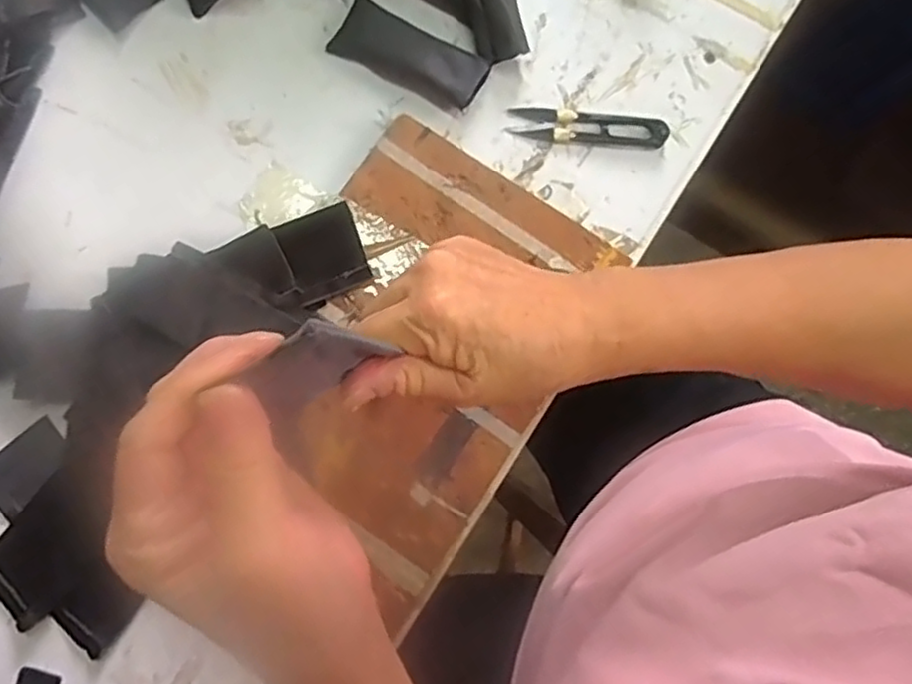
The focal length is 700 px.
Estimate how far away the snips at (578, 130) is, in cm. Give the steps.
Endpoints: (512, 125), (669, 137)
True size ≈ 10.3 cm
Size in pixels = √((669 − 512)² + (137 − 125)²) = 157 px
Depth = focal length × true size ÷ size in pixels = 700 × 10.3 ÷ 157 = 45.9 cm
